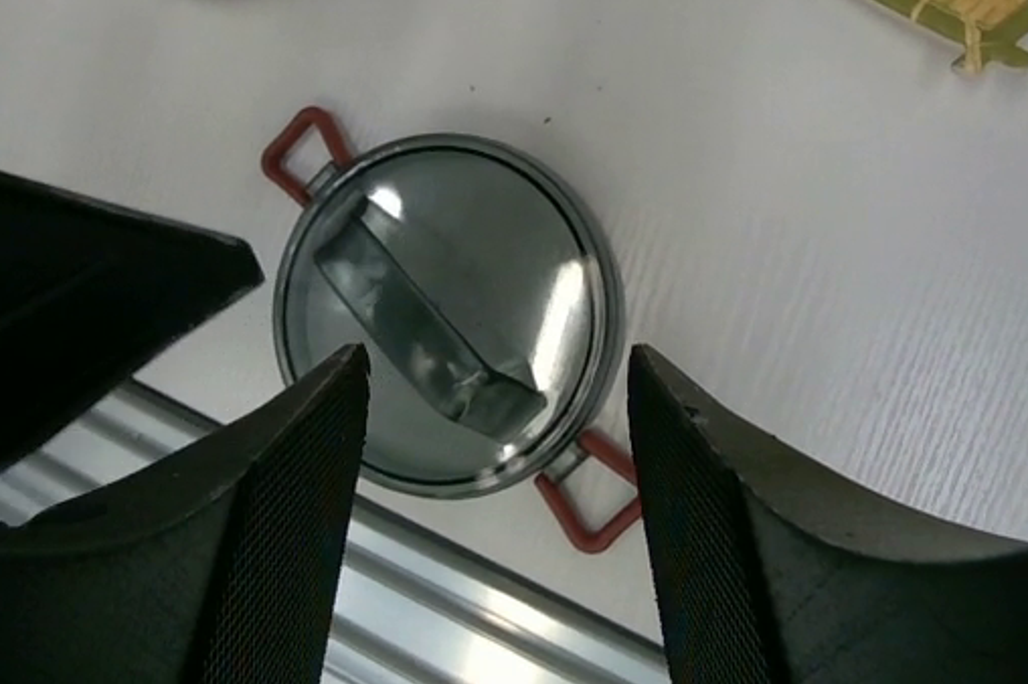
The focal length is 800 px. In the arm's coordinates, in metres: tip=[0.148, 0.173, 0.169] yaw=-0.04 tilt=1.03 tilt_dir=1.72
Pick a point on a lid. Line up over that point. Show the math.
Lid: at (446, 253)
Where the gripper would land: (622, 350)
Gap right in the image ≈ -0.069 m
Gap up in the image ≈ 0.038 m
Image right, in the arm's axes = (cos(yaw), sin(yaw)) = (cos(-0.04), sin(-0.04)) = (0.999, -0.040)
Image up, in the arm's axes = (-sin(yaw), cos(yaw)) = (0.040, 0.999)
Move = gap right × image right + gap up × image up = -0.069 × (0.999, -0.040) + 0.038 × (0.040, 0.999) = (-0.067, 0.041) m
New position = tip + move = (0.148, 0.173) + (-0.067, 0.041) = (0.081, 0.214) m
Distance to move = √((-0.067)² + 0.041²) = 0.079 m
Already lined up (within 0.02 m)? 0.079 ≥ 0.02, so no
